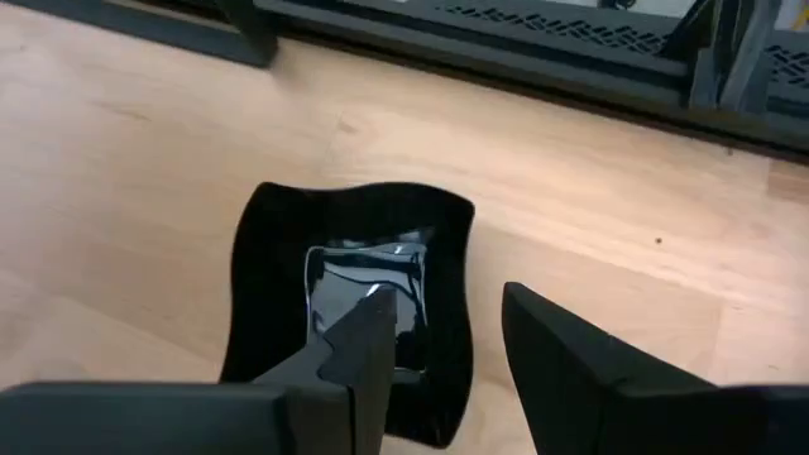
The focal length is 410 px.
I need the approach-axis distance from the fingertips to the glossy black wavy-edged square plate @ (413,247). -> Something like 0.061m.
